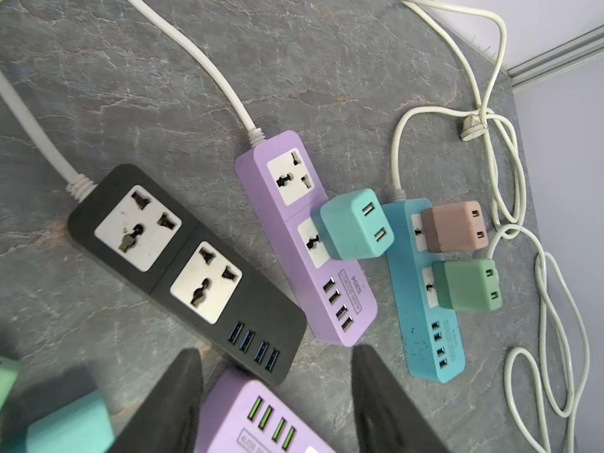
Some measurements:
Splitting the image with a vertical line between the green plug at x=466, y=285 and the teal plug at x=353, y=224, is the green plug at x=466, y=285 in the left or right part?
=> Right.
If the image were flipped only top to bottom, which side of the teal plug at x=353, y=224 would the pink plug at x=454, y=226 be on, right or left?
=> Right.
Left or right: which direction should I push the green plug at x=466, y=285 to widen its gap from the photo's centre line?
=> Right.
